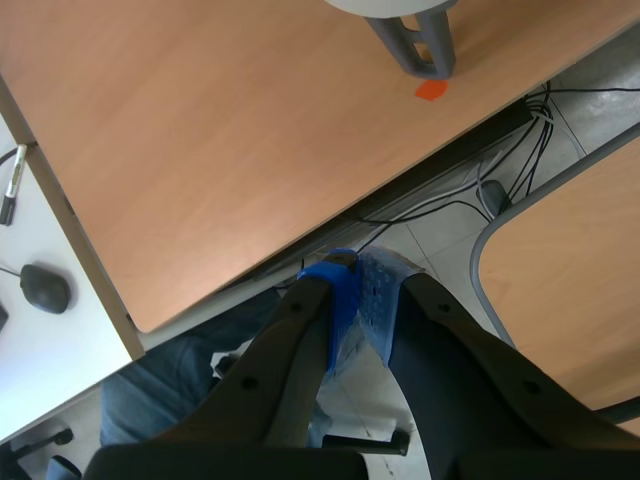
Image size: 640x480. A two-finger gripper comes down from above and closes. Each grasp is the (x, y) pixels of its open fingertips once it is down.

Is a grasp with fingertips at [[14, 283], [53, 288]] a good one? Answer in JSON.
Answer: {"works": false, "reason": "finger_hits_object"}

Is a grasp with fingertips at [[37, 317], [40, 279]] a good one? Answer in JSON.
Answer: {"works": false, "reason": "finger_hits_object"}

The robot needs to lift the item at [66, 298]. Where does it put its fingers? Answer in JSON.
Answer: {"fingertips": [[52, 317], [64, 268]]}

